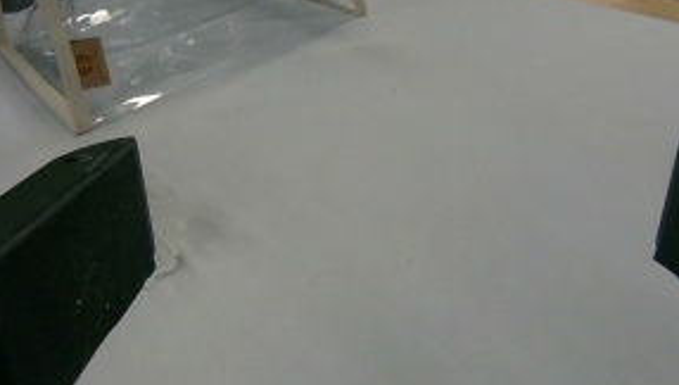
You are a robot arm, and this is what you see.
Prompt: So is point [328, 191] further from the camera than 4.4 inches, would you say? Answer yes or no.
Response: Yes

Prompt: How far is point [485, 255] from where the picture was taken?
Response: 8.9 inches

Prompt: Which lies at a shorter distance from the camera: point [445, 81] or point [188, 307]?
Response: Point [188, 307]

